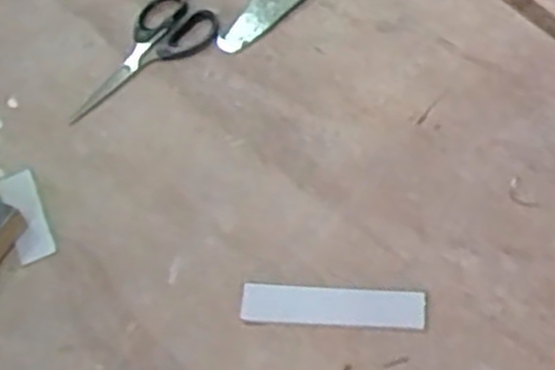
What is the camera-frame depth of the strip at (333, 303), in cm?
46.8
